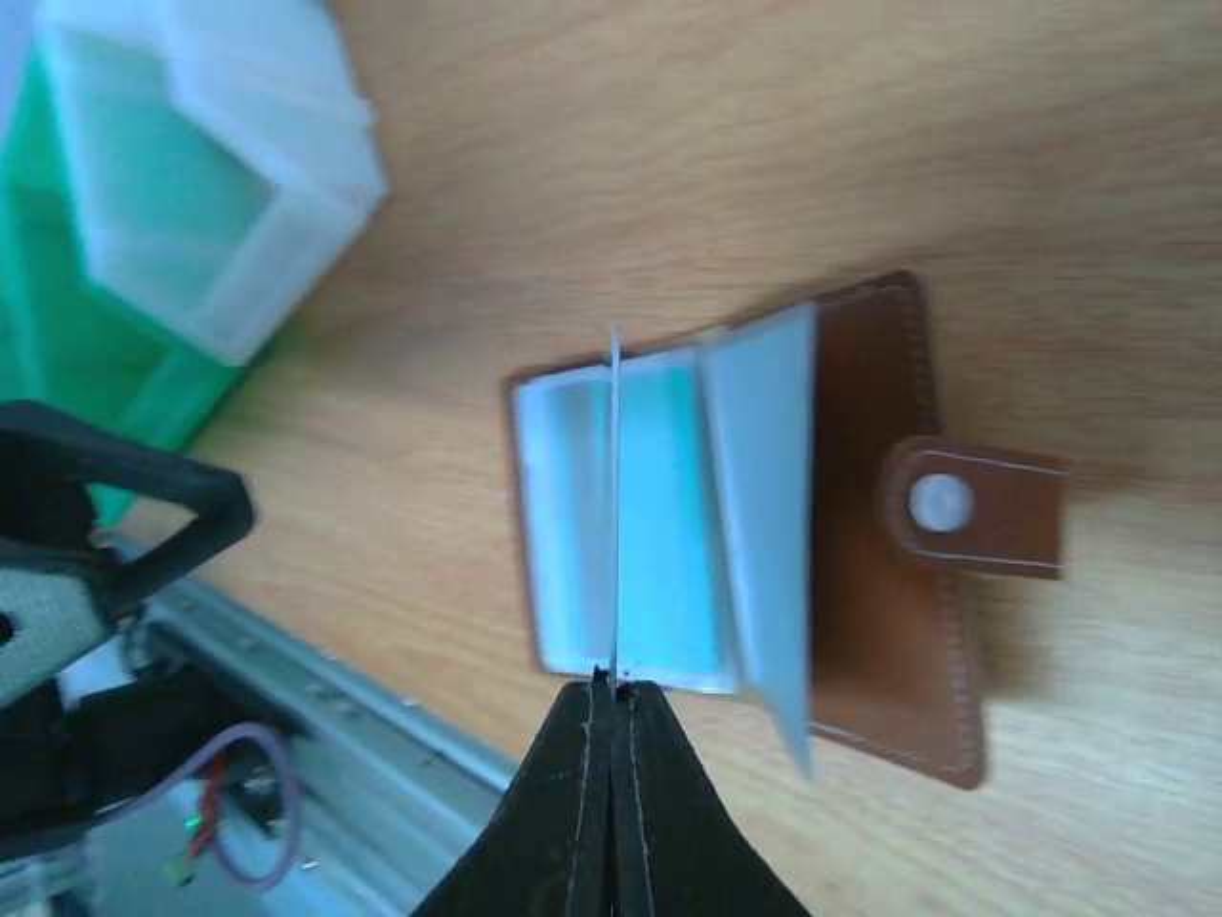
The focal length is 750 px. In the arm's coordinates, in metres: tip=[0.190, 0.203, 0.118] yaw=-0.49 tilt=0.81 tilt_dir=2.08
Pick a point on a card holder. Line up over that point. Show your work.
Card holder: at (804, 516)
Where the gripper would land: (898, 588)
Error right in the image ≈ -0.023 m
Error up in the image ≈ 0.014 m
Image right, in the arm's axes = (cos(yaw), sin(yaw)) = (cos(-0.49), sin(-0.49)) = (0.882, -0.471)
Image up, in the arm's axes = (-sin(yaw), cos(yaw)) = (0.471, 0.882)
Move = error right * image right + error up * image up = -0.023 * (0.882, -0.471) + 0.014 * (0.471, 0.882) = (-0.014, 0.023) m
New position = tip + move = (0.190, 0.203) + (-0.014, 0.023) = (0.176, 0.226) m
Distance to move = sqrt((-0.014)^2 + 0.023^2) = 0.027 m
Already lined up (within 0.02 m)? 0.027 >= 0.02, so no
